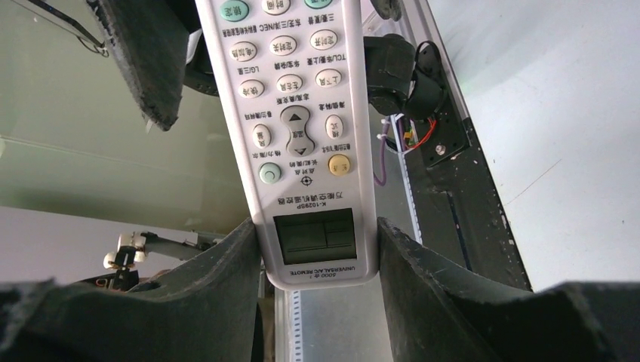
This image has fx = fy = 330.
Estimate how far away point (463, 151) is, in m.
0.431
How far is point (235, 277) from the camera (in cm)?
8.1
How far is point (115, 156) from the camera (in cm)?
141.1
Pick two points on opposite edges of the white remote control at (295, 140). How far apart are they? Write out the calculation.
Real size ≈ 4.8 cm
Edges: (233, 146), (369, 135)
Size in the image = sqrt((369 - 233)^2 + (146 - 135)^2) = 136 px
